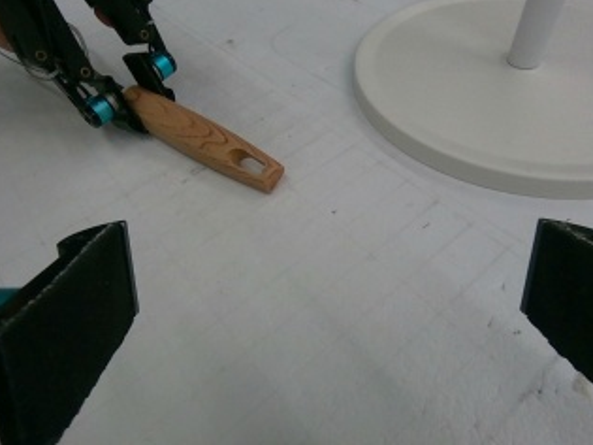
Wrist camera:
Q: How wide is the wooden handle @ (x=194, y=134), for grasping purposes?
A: approx. 2.3 centimeters
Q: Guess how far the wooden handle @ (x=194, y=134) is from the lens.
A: approx. 22.7 centimeters
